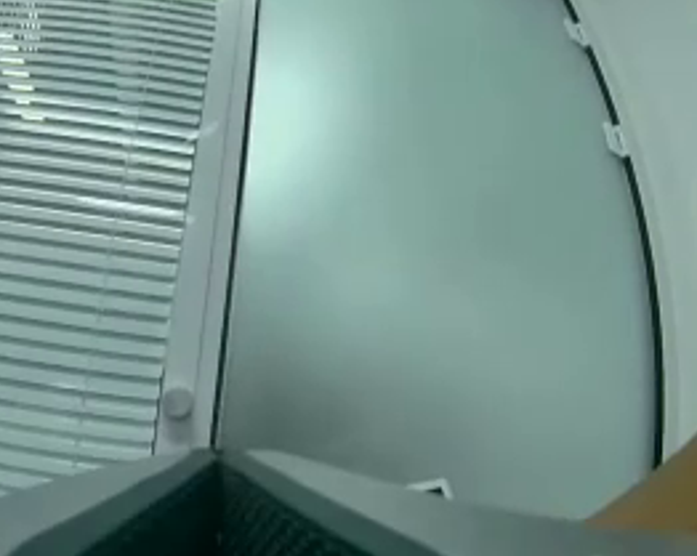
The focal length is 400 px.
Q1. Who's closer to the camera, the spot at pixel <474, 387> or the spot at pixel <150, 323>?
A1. spot at pixel <150, 323>

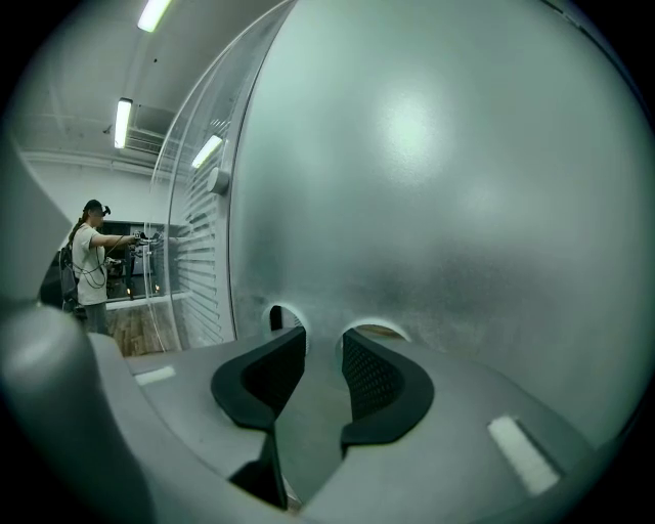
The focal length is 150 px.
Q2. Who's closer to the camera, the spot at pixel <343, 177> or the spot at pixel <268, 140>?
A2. spot at pixel <343, 177>

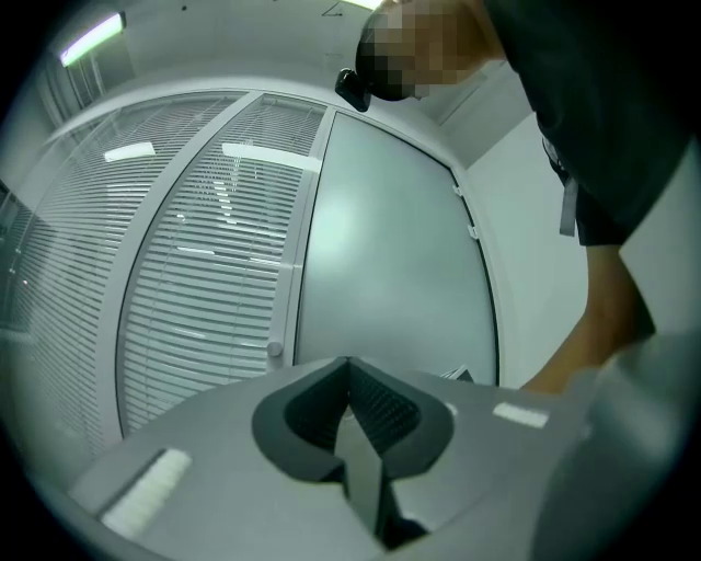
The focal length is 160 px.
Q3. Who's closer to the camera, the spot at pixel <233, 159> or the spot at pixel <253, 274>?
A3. spot at pixel <253, 274>

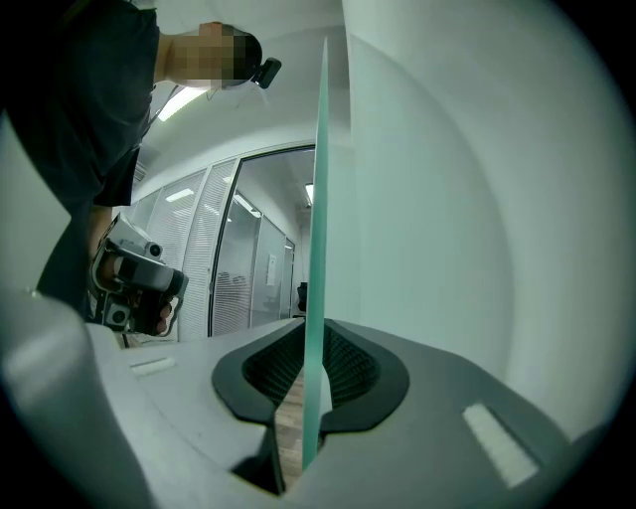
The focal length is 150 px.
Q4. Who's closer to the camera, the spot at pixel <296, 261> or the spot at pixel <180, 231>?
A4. spot at pixel <180, 231>

